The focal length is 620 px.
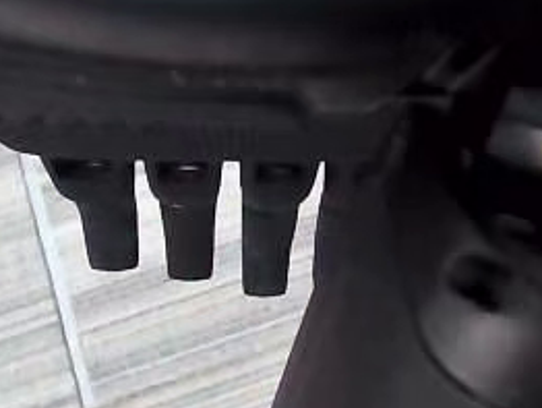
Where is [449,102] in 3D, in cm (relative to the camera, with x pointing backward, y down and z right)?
(-6.8, -1.1, 1.9)

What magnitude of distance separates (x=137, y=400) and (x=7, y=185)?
277 millimetres

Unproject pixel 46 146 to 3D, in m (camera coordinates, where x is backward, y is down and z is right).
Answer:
(-0.088, -0.008, -0.032)

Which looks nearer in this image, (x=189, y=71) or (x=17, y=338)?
(x=189, y=71)

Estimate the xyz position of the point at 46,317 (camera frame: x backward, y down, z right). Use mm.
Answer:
(-630, 119, -235)

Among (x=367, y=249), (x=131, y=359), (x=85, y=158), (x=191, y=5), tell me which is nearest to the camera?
(x=191, y=5)

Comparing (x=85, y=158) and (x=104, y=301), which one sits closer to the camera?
(x=85, y=158)

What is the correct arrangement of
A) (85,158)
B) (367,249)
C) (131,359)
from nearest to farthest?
(367,249) < (85,158) < (131,359)

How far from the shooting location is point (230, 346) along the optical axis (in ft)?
2.00

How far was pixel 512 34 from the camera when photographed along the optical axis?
60 millimetres

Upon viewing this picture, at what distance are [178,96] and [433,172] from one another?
28 mm

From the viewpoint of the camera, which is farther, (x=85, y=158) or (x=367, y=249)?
(x=85, y=158)

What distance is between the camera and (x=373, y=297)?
72 millimetres

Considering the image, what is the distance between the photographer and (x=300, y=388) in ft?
0.31

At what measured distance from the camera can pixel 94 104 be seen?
0.223 feet

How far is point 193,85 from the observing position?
0.06 meters

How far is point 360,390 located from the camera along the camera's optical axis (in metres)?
0.07

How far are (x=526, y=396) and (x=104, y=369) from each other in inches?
23.70

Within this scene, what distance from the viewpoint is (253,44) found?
0.06m

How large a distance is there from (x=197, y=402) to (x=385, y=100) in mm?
576

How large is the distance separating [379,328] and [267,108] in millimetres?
28

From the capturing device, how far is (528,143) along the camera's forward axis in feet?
0.22

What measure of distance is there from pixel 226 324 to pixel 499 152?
1.865 ft
